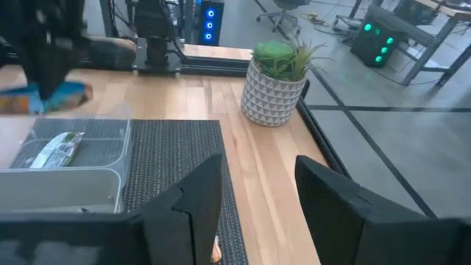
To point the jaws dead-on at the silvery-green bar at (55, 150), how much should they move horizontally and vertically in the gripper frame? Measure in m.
0.301 to the left, 0.107 down
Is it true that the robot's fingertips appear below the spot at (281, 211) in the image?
no
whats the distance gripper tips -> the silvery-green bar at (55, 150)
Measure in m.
0.404
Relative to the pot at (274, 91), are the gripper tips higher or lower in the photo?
lower
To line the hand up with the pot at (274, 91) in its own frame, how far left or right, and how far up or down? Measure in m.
0.067 to the right, 0.040 down
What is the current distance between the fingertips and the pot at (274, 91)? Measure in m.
0.395
